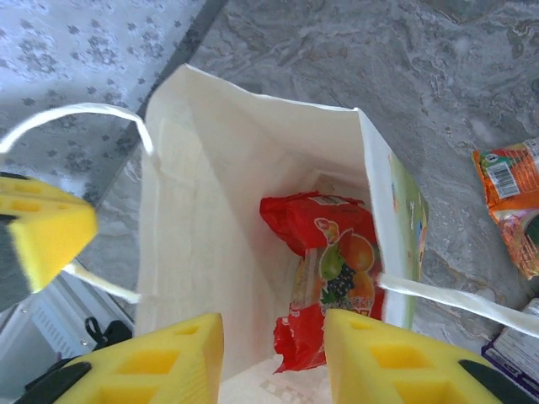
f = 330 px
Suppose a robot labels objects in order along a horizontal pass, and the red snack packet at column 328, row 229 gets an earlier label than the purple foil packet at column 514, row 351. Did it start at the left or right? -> left
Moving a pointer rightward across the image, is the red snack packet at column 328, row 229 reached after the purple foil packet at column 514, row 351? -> no
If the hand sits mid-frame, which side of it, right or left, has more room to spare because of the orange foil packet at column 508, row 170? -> left
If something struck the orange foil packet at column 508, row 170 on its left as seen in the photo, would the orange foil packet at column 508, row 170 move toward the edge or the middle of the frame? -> the edge
